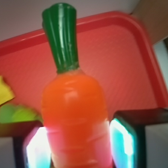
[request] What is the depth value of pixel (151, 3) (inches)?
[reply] 7 inches
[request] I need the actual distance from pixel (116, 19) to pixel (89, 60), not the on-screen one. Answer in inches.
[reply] 3 inches
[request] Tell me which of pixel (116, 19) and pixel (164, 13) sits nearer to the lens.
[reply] pixel (164, 13)
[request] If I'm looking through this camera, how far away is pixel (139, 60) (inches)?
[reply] 8 inches
